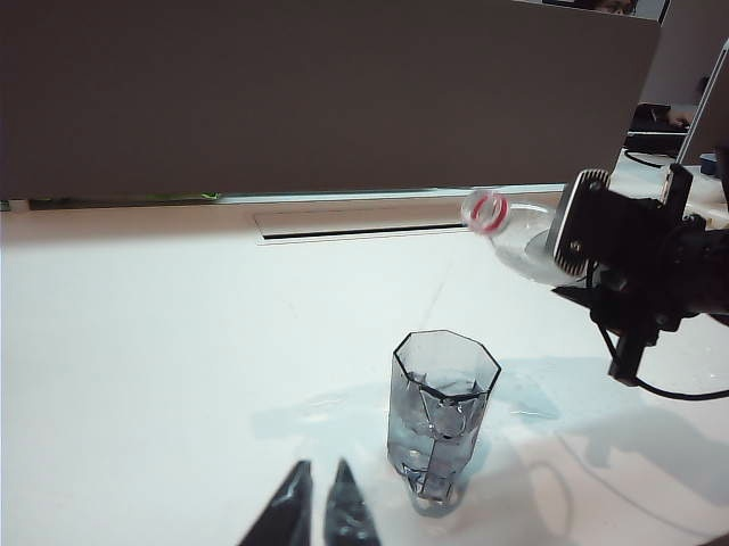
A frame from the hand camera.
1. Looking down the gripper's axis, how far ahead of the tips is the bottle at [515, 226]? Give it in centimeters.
28.9 cm
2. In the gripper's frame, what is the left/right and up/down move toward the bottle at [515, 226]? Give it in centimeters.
11.1 cm to the right / 7.6 cm down
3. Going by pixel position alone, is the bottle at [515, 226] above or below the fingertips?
above
